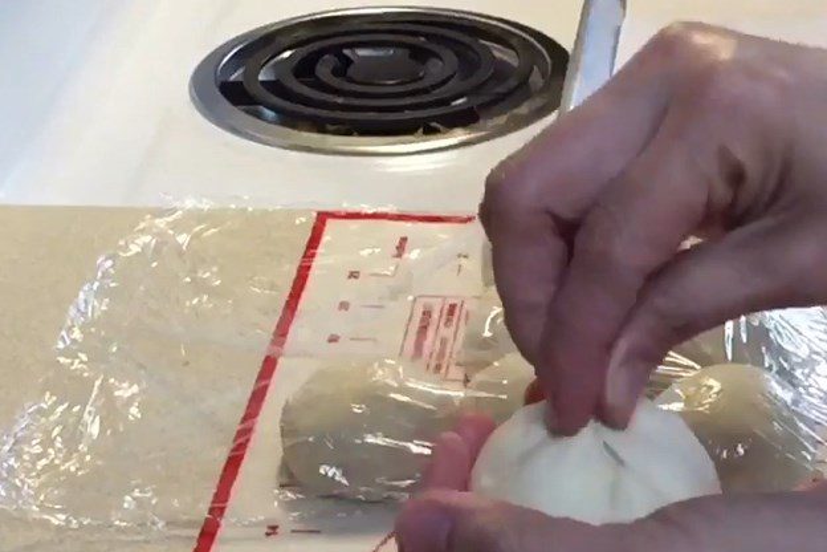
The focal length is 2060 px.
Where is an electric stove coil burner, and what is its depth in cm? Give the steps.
Position in the image: (382, 80)
Endpoints: (191, 88), (565, 72)
Span in the image = sqrt((565 - 191)^2 + (88 - 72)^2) = 374 px
Real span ≈ 18.8 cm
Distance = focal length * real span / span in the image = 2060 * 18.8 / 374 = 103.6 cm
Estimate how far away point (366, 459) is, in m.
0.78
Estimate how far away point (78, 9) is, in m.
1.05
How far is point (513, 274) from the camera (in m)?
0.61
